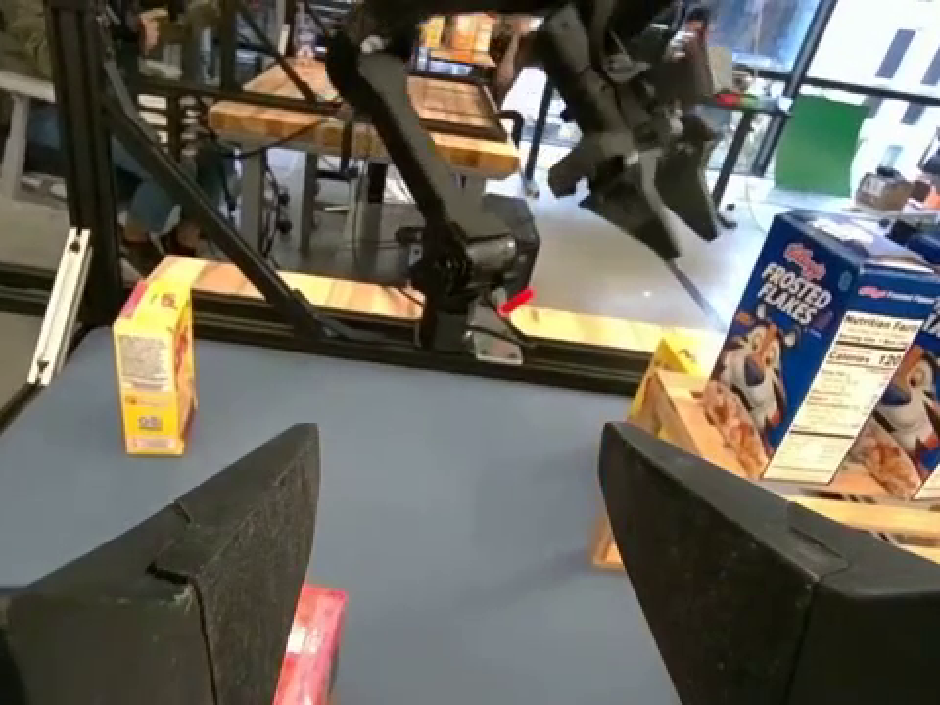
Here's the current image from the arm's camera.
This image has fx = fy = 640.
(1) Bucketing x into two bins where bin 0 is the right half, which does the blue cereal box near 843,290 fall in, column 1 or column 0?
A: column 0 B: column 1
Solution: A
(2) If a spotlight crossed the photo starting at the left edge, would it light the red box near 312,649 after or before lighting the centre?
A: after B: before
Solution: B
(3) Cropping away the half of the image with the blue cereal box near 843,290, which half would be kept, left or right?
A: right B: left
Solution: B
